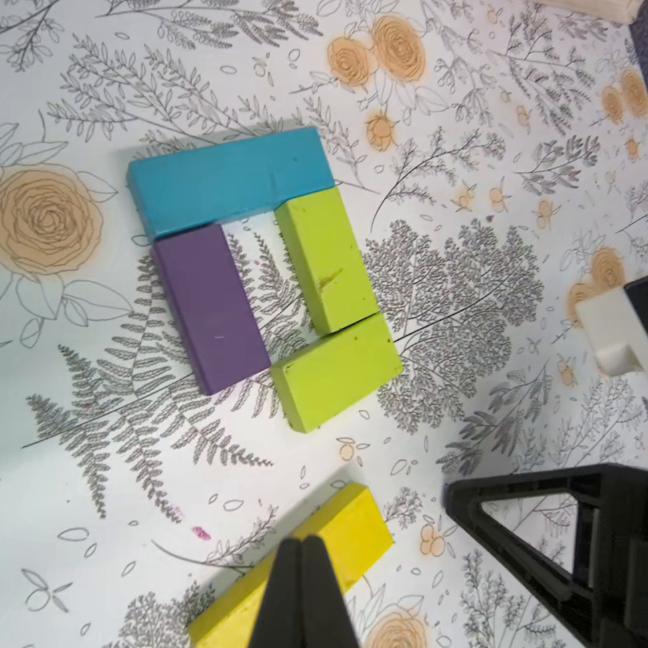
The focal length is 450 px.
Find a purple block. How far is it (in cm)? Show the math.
Location: (212, 306)
Opposite edges: (182, 231), (239, 381)
Apparent span = √((239 − 182)² + (381 − 231)²) = 160 px
Real span ≈ 6.0 cm
Distance = focal length × real span / apparent span = 450 × 6.0 / 160 = 16.9 cm
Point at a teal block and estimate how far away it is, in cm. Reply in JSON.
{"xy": [226, 185], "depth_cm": 18.9}
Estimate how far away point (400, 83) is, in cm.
26.2
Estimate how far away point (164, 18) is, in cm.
20.2
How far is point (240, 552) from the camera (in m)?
0.19
